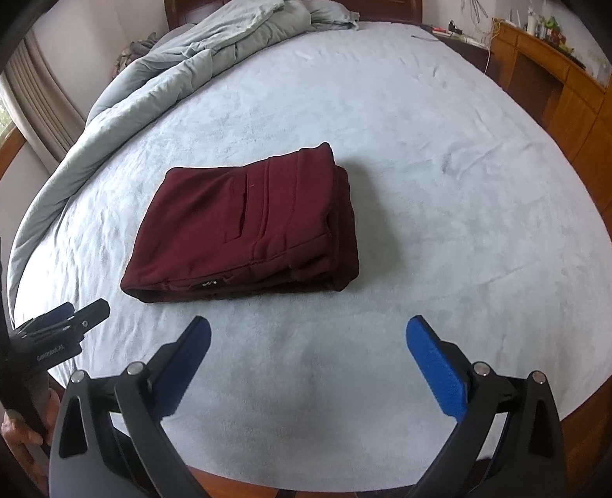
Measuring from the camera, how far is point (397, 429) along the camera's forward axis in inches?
6.77

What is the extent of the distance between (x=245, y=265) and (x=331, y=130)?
1.046ft

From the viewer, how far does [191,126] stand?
539 mm

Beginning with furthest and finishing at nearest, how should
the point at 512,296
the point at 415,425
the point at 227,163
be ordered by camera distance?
the point at 227,163 > the point at 512,296 > the point at 415,425

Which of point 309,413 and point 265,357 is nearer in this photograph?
point 309,413

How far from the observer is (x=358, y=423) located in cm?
18.3

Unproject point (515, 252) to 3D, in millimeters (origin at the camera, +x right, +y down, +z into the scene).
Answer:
(276, 3, 226)

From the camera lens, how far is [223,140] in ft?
1.531

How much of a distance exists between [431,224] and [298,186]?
169mm

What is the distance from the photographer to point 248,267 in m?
0.217

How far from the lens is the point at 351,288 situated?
0.250 m

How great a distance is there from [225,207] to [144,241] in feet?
0.394

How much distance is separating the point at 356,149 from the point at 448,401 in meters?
0.371

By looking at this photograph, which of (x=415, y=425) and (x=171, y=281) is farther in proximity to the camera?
(x=171, y=281)

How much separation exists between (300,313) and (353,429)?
136 mm

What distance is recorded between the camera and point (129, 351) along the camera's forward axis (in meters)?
0.255

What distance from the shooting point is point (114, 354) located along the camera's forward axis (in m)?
0.255

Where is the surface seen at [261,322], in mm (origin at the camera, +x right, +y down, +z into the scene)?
(-49, 80, 250)

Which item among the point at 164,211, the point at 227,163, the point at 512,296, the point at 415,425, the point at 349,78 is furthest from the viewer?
the point at 349,78

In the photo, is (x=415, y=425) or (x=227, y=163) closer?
(x=415, y=425)

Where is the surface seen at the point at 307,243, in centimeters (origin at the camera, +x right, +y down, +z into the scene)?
(0.1, -0.5, 20.7)

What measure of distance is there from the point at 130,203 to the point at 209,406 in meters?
0.433

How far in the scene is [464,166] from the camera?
306 mm
